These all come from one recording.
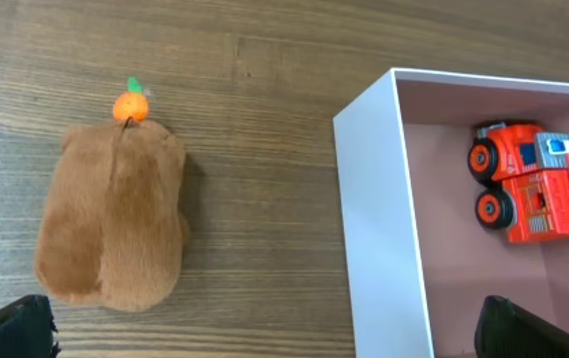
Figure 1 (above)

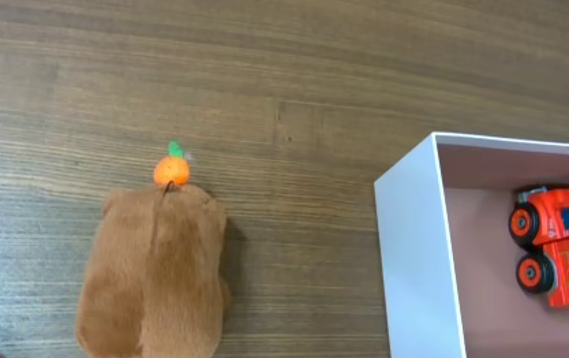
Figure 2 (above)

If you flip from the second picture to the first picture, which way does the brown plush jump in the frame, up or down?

Up

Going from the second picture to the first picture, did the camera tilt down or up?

Down

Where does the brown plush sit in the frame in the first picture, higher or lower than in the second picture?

Higher

